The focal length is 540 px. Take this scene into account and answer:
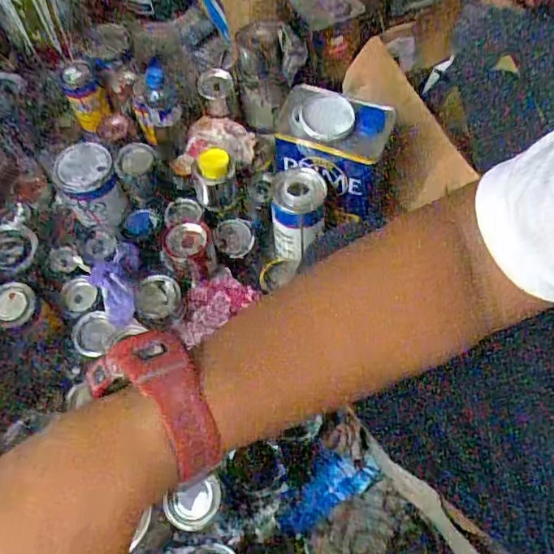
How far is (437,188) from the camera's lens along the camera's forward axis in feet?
2.75

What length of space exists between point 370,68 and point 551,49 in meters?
0.32

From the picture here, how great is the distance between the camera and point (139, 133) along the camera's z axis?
1023mm

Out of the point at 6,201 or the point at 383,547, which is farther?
the point at 6,201

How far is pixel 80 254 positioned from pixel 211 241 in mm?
208

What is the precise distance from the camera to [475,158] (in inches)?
32.40

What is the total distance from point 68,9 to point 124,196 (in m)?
0.37

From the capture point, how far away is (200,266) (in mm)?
827

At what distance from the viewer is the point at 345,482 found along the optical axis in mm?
764

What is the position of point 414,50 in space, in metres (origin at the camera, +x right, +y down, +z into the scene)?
(0.266, -0.437, 1.042)

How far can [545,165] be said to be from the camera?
276mm

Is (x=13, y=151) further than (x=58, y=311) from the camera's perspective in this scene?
Yes

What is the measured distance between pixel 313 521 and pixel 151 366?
0.59 meters

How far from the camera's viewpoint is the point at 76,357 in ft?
2.60

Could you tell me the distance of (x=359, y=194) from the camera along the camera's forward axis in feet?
2.63

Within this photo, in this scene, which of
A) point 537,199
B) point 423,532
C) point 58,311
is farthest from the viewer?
point 58,311

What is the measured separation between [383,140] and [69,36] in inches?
25.20

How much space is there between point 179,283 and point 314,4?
530 mm

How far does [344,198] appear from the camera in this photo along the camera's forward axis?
2.616 feet

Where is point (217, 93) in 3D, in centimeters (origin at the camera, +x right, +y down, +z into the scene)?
(-10.5, -32.3, 94.6)

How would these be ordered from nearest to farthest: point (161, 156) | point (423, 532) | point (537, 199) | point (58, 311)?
point (537, 199), point (423, 532), point (58, 311), point (161, 156)

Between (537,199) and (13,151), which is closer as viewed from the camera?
(537,199)

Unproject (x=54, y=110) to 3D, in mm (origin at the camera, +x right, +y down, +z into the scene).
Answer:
(-419, -315, 1016)
